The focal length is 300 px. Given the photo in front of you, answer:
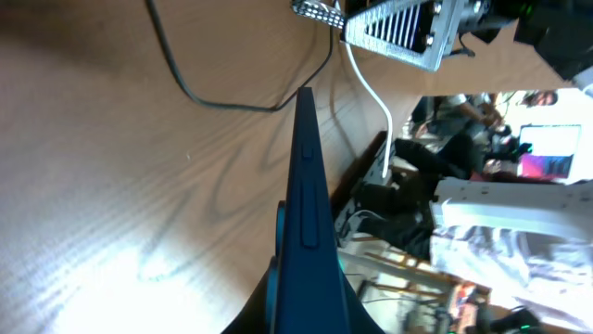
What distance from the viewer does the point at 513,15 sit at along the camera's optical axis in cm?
26.0

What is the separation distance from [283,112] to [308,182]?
0.341 m

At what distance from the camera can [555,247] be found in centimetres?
118.5

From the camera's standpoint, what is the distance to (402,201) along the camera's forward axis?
482mm

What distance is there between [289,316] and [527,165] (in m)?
2.573

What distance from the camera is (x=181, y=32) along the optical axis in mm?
292

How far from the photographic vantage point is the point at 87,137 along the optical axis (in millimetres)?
239

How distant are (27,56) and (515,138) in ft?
8.514

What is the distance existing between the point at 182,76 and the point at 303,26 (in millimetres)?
221

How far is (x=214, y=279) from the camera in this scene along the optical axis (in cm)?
35.1

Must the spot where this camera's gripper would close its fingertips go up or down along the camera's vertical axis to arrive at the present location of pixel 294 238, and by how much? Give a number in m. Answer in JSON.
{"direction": "up", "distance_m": 0.017}

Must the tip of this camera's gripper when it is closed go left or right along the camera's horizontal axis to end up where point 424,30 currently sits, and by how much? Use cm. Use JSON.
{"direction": "right", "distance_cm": 9.0}

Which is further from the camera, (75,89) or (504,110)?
(504,110)

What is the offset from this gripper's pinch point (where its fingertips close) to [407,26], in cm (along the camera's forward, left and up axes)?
(11.4, -7.7, 13.2)

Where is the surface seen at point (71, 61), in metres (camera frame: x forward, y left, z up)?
(0.226, 0.173, 0.080)

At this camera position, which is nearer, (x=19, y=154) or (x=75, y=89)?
(x=19, y=154)

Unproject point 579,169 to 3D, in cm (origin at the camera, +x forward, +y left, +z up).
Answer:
(224.3, -211.3, -1.3)

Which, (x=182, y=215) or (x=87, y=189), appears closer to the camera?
(x=87, y=189)

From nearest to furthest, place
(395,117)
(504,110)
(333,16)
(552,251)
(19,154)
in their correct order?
(19,154), (333,16), (395,117), (552,251), (504,110)

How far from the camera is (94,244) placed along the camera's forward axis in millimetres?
249

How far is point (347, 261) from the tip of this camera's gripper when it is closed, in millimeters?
2179

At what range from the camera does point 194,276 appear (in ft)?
1.074

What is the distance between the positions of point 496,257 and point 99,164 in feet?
5.025

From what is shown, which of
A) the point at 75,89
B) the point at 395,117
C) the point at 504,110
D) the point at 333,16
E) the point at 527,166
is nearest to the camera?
the point at 75,89

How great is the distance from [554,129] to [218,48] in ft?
9.673

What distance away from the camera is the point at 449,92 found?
90.0 cm

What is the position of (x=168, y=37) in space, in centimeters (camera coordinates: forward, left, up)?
(28.3, 12.4, 12.3)
